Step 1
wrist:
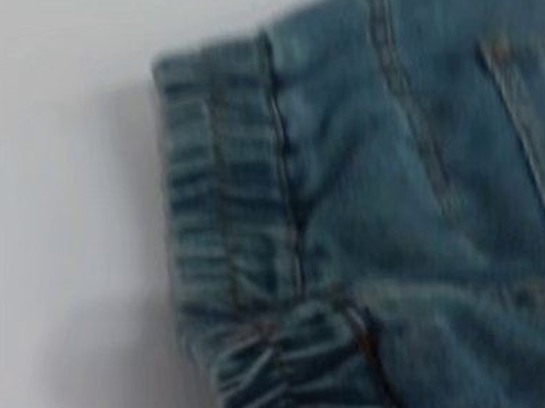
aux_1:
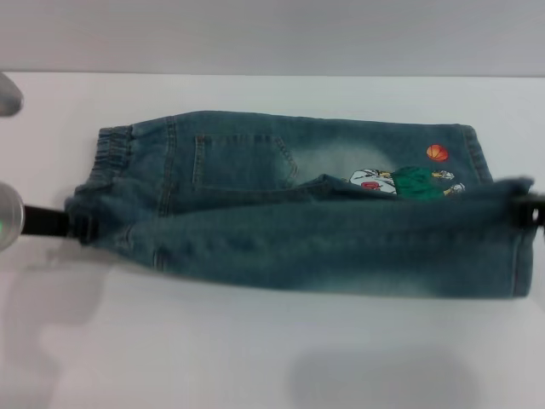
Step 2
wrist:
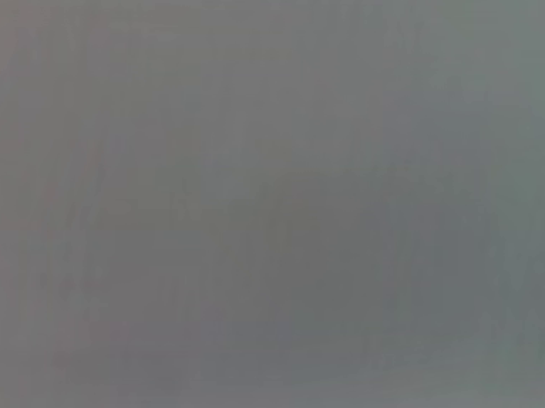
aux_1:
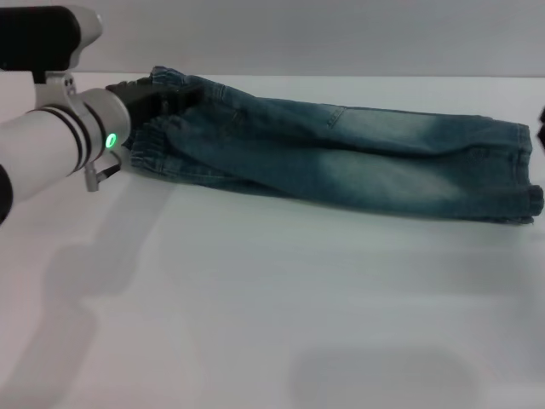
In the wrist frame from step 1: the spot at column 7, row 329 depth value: 11 inches
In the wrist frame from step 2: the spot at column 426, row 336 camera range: 14 inches
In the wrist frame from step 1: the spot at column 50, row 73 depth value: 13 inches
